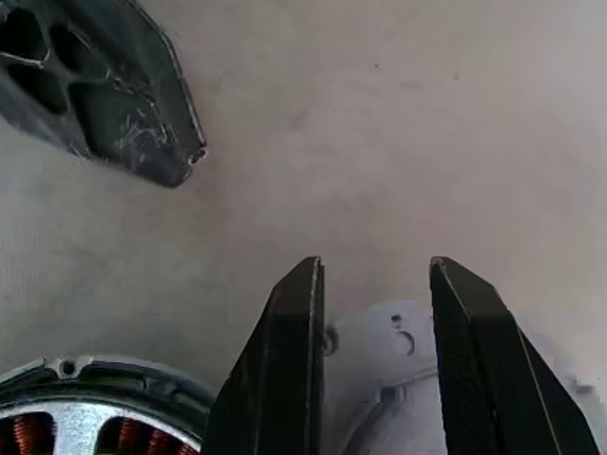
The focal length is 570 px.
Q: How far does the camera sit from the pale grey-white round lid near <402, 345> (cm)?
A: Approximately 10.8 cm.
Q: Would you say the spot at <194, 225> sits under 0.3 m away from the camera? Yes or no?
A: Yes
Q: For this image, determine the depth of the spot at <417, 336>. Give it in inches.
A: The depth is 4.3 in.
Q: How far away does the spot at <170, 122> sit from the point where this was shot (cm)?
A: Looks like 10.6 cm.
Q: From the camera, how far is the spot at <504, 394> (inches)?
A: Approximately 2.8 in.
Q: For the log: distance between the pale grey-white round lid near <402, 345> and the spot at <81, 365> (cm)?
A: Roughly 5.8 cm.
